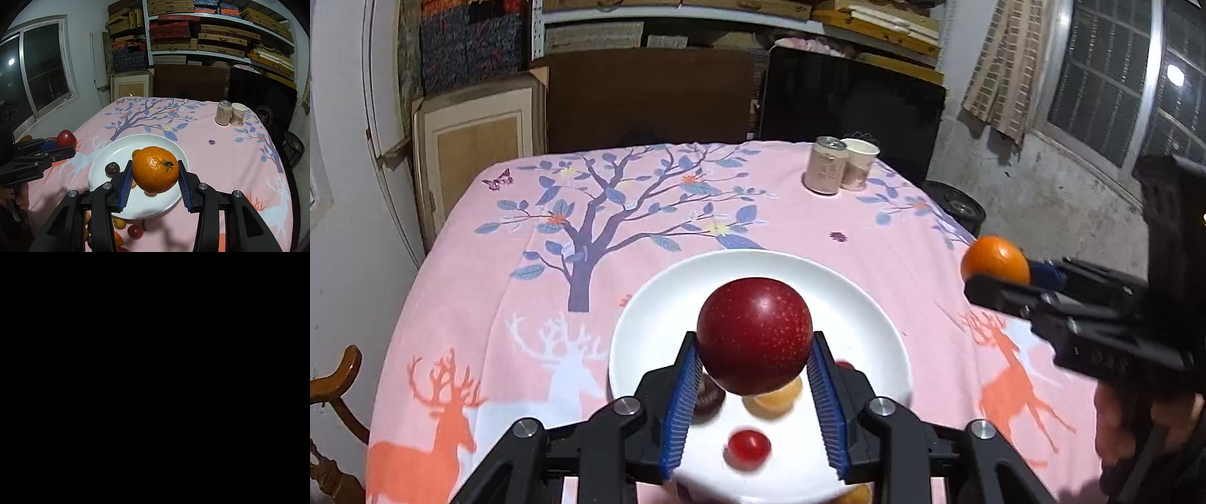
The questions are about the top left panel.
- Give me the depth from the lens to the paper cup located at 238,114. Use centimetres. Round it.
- 40 cm
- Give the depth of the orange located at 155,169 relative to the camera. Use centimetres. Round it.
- 9 cm
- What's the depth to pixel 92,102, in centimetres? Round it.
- 146 cm
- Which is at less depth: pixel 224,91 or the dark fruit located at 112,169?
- The dark fruit located at 112,169
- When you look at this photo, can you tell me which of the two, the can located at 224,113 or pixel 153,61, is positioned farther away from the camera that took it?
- Pixel 153,61
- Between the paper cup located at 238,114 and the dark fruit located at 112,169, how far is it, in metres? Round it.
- 0.49 m
